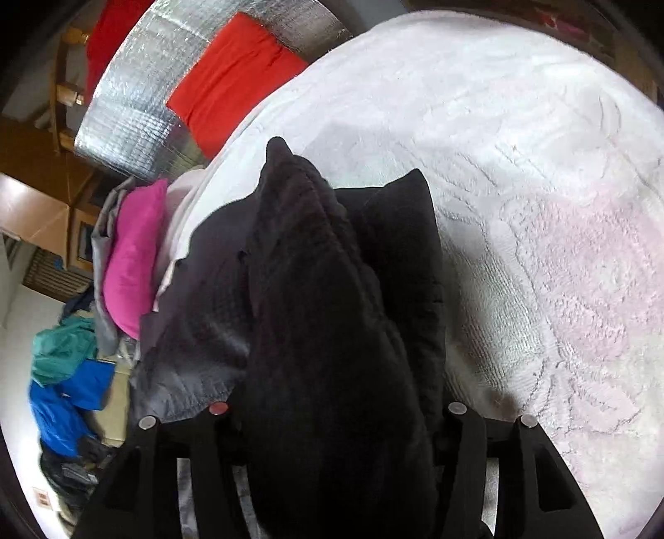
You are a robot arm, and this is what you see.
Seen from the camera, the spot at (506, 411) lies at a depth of 8.0 cm.
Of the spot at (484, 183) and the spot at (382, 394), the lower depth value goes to the spot at (382, 394).
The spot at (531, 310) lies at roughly 8.6 cm from the camera.
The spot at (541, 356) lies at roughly 7.8 cm from the camera.
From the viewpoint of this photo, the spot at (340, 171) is 18.7 cm away.
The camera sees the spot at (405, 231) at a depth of 10.9 cm.
